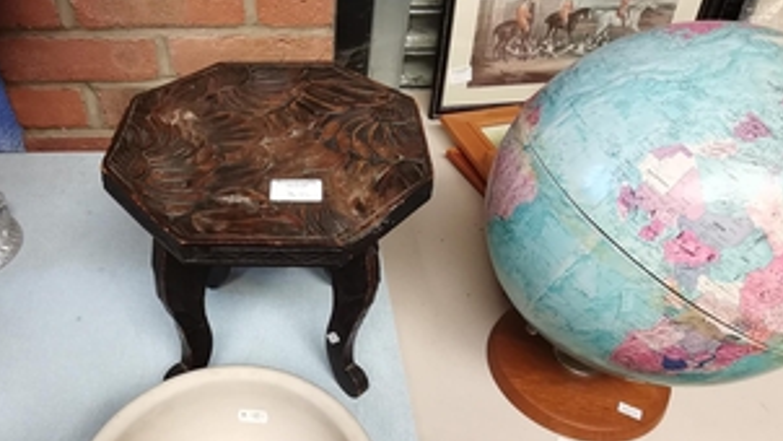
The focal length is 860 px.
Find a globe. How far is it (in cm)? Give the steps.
Pixel: (657, 206)
Opposite edges: (626, 377), (688, 24)
Size in pixels = sqrt((688 - 626)^2 + (377 - 24)^2) = 358 px
Real size ≈ 25.7 cm
Distance = focal length * real size / size in pixels = 860 * 25.7 / 358 = 61.7 cm
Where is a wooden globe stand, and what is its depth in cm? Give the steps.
Pixel: (569, 390)
Opposite edges: (488, 348), (652, 429)
Size in pixels = sqrt((652 - 488)^2 + (429 - 348)^2) = 183 px
Real size ≈ 17.1 cm
Distance = focal length * real size / size in pixels = 860 * 17.1 / 183 = 80.4 cm
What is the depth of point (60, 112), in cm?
110.3
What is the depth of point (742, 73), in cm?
60.0
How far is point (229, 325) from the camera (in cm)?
86.4
